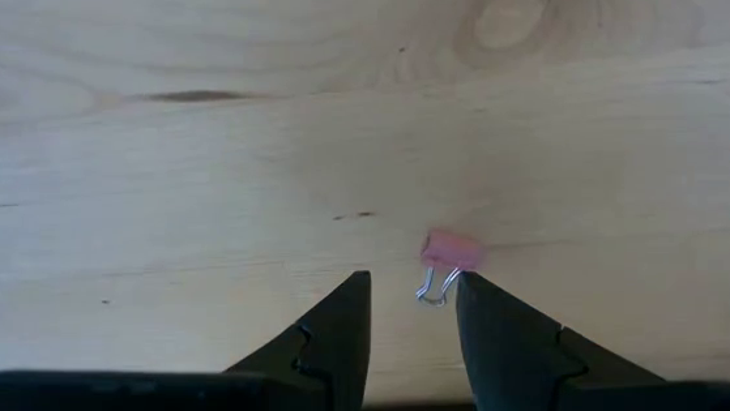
Prompt: In this picture, how far from the camera is the pink clip at (448, 255) (cm)? Reply in plain English.
Response: Somewhere near 12.0 cm.

Prompt: Estimate, in the real 3D scene, the distance from the table at (217, 148) to the pink clip at (448, 255). Use cm. Reply in plain English.
Response: ~7.0 cm

Prompt: What's the camera depth reading for the table at (217, 148) (cm)? Reply in plain English.
Response: 11.5 cm or so.

Prompt: How far back from the lens is point (116, 110) (cm)? Reply in plain English.
Response: 11.4 cm, roughly.

